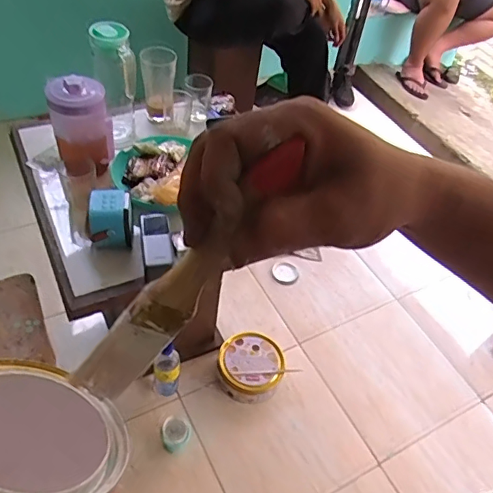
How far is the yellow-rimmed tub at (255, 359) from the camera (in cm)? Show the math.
Edges: (251, 331), (251, 402)
Real size: about 19.5 cm
Apparent size = 402 - 331 = 71 px
Focal length: about 500 px
Depth = focal length * real size / apparent size = 500 * 19.5 / 71 = 137.3 cm
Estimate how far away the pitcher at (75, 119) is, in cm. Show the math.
Edges: (77, 74), (97, 176)
Real size: about 20.2 cm
Apparent size = sqrt((97 - 77)^2 + (176 - 74)^2) = 104 px
Depth = focal length * real size / apparent size = 500 * 20.2 / 104 = 97.1 cm
